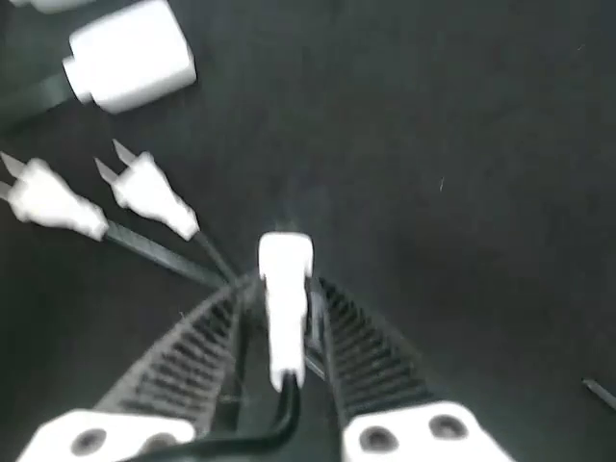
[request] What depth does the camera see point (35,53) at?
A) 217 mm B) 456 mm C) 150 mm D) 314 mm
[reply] A
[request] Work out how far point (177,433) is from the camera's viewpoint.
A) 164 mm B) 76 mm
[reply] B
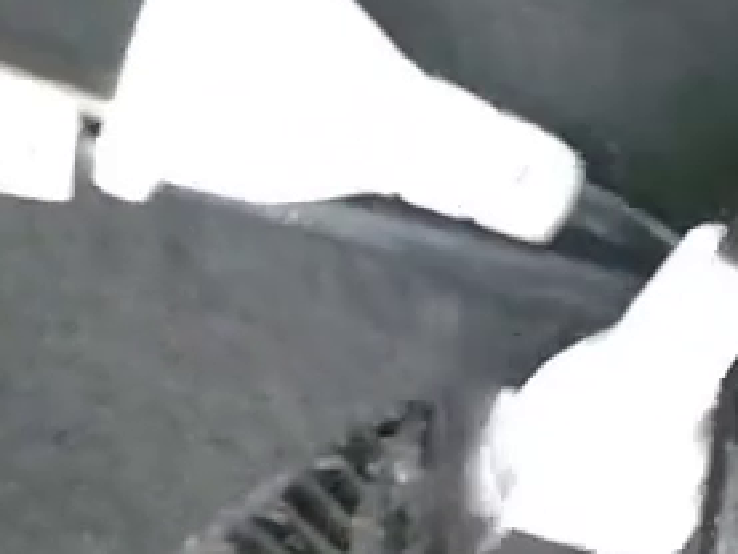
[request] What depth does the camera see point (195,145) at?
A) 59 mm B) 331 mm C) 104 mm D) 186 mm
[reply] C
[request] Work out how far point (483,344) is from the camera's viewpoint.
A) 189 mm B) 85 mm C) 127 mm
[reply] C
